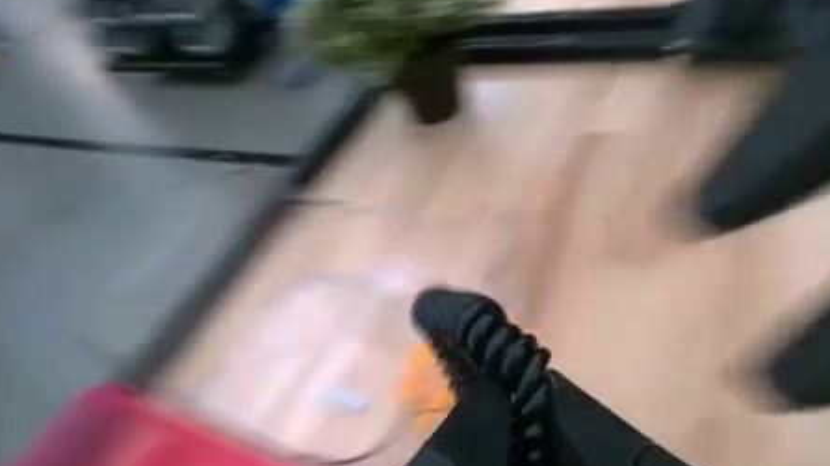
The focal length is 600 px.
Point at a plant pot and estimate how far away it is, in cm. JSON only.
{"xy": [427, 77], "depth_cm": 57.0}
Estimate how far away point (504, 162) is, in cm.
54.9
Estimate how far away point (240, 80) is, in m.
3.393
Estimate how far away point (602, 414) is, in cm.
8.5
